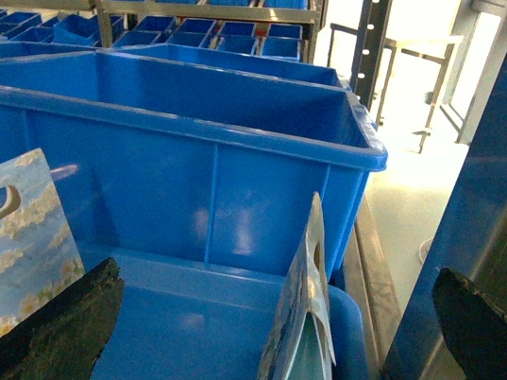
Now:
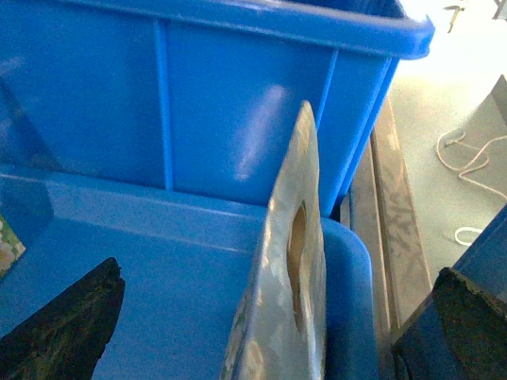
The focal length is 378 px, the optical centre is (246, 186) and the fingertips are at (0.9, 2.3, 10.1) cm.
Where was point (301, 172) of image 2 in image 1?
[317, 227]
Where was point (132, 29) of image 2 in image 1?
[198, 148]
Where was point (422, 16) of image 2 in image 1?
[382, 145]
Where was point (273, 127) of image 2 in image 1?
[287, 215]
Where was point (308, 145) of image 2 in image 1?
[319, 214]
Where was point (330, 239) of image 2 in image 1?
[330, 298]
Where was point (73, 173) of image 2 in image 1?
[128, 248]
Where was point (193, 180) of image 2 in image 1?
[224, 255]
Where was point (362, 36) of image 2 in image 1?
[344, 157]
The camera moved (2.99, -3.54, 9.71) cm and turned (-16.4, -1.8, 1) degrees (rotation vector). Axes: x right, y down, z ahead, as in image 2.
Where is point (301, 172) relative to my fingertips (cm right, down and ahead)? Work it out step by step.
Match in image 1: (317, 227)
Lens distortion: small
Without the rotation = (317, 227) rotated by (16.4, 1.8, -1) degrees = (330, 116)
Parallax in y = 116 - 172 = -56 px
Pixels from centre = 116 - 186 = -70 px
Depth = (focal length * move down - pixels from centre * move ahead) / parallax = (378 * (-3.54) - (-70) * 9.71) / (-56) = (-1338.12 - (-679.7)) / (-56) = -658.42 / (-56) = 11.8 cm
Right of the camera = (x - centre x) * depth / focal length = (301 - 246) * 11.8 / 378 = 1.7 cm
Down from the camera = (y - centre y) * depth / focal length = (172 - 186) * 11.8 / 378 = -0.4 cm
Offset = (right, down, depth) - fingertips = (1.7, -0.4, 11.8) - (0.9, 2.3, 10.1) = (0.8, -2.7, 1.7) cm
If I closed now, would that point be between the fingertips? no
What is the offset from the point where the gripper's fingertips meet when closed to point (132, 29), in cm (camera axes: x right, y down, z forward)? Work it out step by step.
Match in image 1: (198, 148)
Lens distortion: small
Without the rotation = (198, 148) rotated by (16.4, 1.8, -1) degrees = (205, 33)
Parallax in x = 205 - 132 = 73 px
Pixels from centre = 205 - 246 = -41 px
Depth = (focal length * move right - pixels from centre * move ahead) / parallax = (378 * 2.99 - (-41) * 9.71) / 73 = (1130.22 - (-398.11)) / 73 = 1528.33 / 73 = 20.9 cm
Right of the camera = (x - centre x) * depth / focal length = (132 - 246) * 20.9 / 378 = -6.3 cm
Down from the camera = (y - centre y) * depth / focal length = (29 - 186) * 20.9 / 378 = -8.7 cm
Offset = (right, down, depth) - fingertips = (-6.3, -8.7, 20.9) - (0.9, 2.3, 10.1) = (-7.2, -11.0, 10.8) cm
If I closed now, would that point be between the fingertips? no
